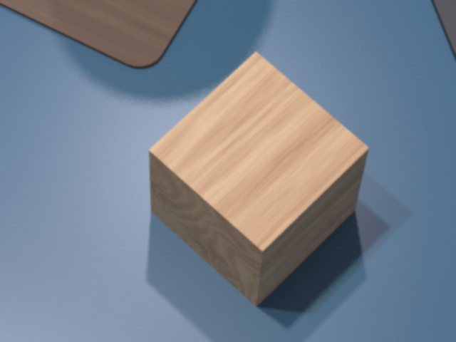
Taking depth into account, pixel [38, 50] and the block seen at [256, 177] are 13.0cm apart.
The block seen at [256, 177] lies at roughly 65.8cm from the camera.
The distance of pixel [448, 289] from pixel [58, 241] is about 15.1cm.
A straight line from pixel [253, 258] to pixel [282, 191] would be 2.7cm long.
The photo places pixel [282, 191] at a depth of 65.7cm.
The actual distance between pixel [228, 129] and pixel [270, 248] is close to 4.7cm.
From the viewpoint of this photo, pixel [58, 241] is 70.7cm away.
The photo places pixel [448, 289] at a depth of 70.3cm.
